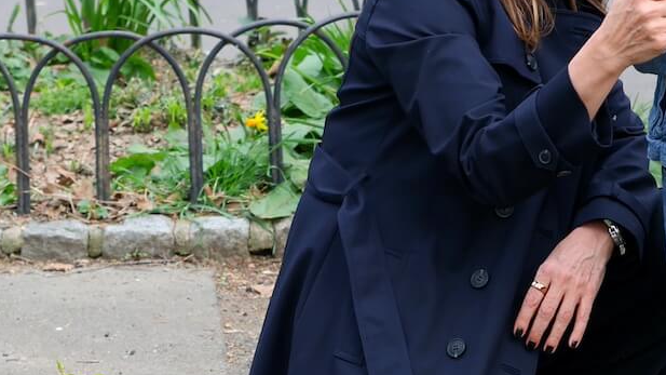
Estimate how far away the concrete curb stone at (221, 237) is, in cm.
938.7
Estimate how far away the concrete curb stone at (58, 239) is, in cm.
935.1
